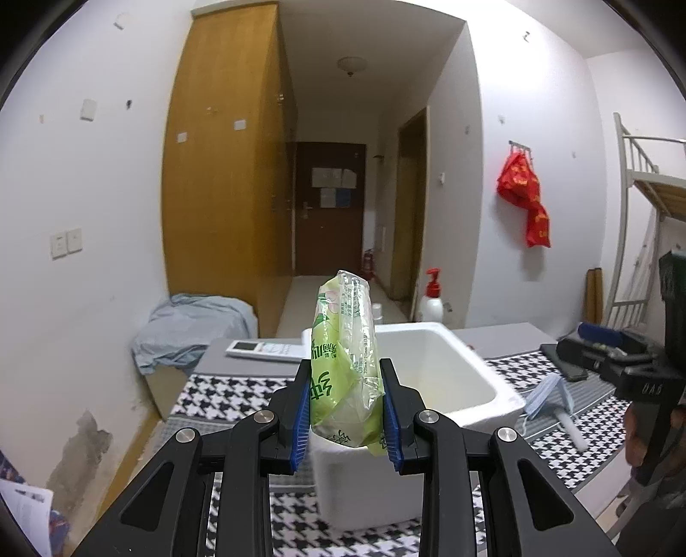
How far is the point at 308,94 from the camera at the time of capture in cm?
263.1

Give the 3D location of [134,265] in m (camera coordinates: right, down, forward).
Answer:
(-1.047, -0.163, 1.000)

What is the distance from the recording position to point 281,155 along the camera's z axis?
214.5cm

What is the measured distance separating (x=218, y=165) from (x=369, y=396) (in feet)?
4.917

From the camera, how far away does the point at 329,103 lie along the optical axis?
2.963m

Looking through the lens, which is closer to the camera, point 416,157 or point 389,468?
point 389,468

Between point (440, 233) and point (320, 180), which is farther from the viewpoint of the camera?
point (320, 180)

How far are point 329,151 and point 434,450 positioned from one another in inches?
159.57

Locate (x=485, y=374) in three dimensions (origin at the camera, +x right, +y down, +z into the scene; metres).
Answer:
(0.132, 0.071, 0.215)

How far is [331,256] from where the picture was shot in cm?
397.5

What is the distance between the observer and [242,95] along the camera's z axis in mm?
1058

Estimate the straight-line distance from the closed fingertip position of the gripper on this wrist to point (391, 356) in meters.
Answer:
0.195

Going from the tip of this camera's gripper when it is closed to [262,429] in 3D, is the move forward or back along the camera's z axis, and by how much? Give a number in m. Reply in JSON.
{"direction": "back", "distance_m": 0.058}

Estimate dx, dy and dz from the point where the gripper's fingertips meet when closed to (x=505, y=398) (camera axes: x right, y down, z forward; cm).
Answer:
(13.4, 4.9, 4.9)

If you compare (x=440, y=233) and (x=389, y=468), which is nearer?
(x=389, y=468)

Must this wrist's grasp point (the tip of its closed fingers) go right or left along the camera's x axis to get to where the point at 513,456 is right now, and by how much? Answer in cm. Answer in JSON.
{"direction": "right", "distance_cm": 4.9}

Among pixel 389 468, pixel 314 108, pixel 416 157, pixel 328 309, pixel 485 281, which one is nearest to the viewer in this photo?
pixel 328 309

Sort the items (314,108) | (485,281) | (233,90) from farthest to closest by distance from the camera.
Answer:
(314,108) > (485,281) > (233,90)

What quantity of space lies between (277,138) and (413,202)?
159.2 centimetres

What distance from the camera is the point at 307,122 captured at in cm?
326.0

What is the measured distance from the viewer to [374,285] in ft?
11.897

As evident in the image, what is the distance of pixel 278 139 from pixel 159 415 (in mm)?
2191

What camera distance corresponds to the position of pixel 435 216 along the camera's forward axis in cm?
192.9

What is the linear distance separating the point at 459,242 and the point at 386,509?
5.504 ft

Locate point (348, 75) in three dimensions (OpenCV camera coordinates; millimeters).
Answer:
(36, -2391, 2076)

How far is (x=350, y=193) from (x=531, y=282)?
9.479 ft

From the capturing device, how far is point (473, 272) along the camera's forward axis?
4.761 ft
